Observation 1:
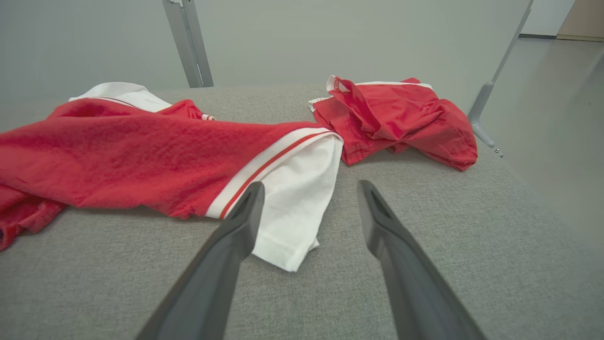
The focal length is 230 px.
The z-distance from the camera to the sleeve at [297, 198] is 7.6 inches.
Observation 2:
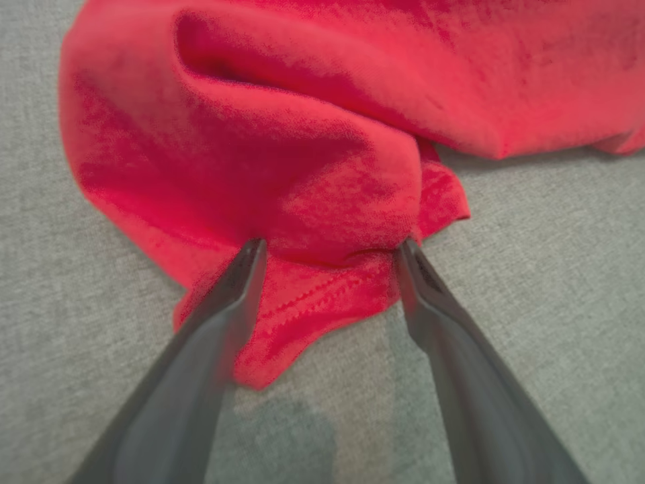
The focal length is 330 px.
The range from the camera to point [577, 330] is 5.3 inches.
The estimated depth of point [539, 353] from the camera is 5.1 inches.
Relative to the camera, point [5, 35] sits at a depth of 4.2 inches.
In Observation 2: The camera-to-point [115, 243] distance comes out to 3.9 inches.
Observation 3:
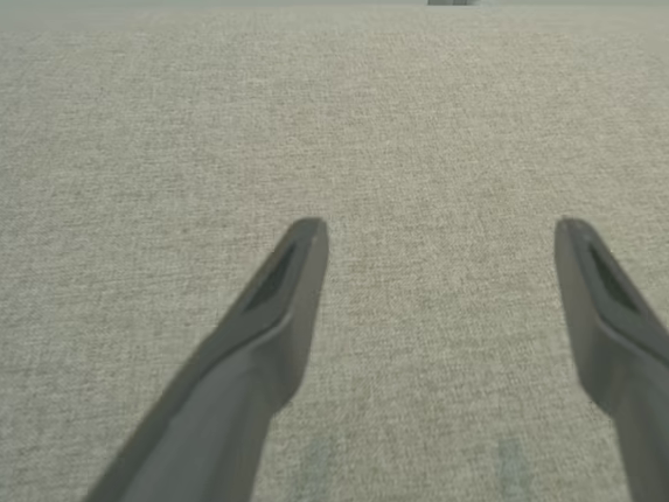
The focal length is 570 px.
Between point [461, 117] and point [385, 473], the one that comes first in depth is point [385, 473].
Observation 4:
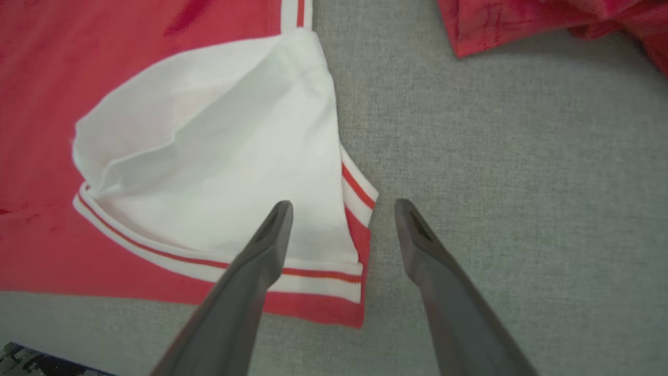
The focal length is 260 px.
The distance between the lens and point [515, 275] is 4.7 inches.
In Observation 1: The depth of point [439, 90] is 32.3 inches.
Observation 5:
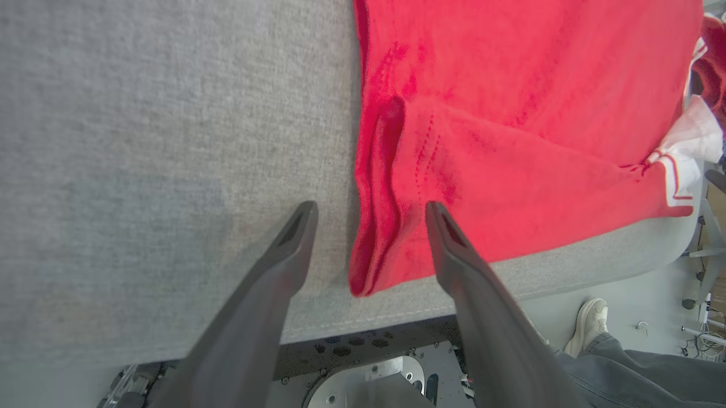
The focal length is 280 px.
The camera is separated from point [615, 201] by 8.0 inches.
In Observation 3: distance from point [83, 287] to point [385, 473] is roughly 4.0 inches
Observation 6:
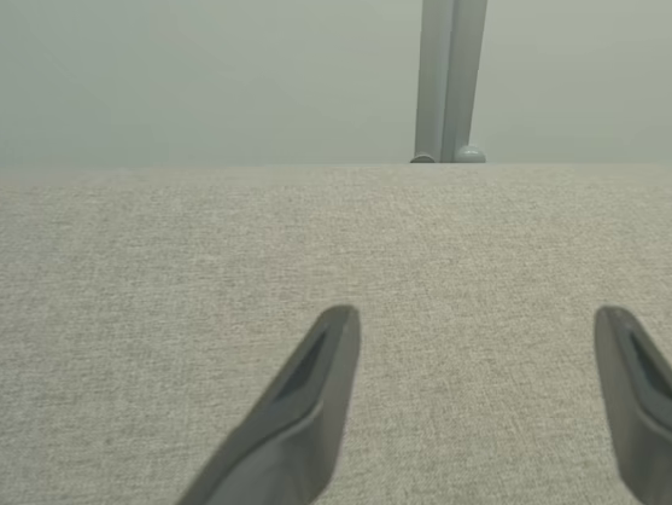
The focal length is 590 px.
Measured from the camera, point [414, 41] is 24.8 inches away.
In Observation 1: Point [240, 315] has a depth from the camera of 6.1 inches.
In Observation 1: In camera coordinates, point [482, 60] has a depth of 30.1 inches.
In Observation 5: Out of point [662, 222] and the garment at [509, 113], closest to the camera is the garment at [509, 113].
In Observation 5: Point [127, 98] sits 2.9 inches from the camera.
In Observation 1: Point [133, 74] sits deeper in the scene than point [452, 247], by 17.4 inches.
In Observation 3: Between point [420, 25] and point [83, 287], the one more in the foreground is point [83, 287].
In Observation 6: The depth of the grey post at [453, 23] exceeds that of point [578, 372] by 16.8 inches.
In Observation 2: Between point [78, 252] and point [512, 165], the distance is 7.3 inches.
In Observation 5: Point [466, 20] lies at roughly 4.6 inches from the camera.
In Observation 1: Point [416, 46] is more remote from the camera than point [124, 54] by 3.9 inches.
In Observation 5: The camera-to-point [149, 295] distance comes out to 3.4 inches.
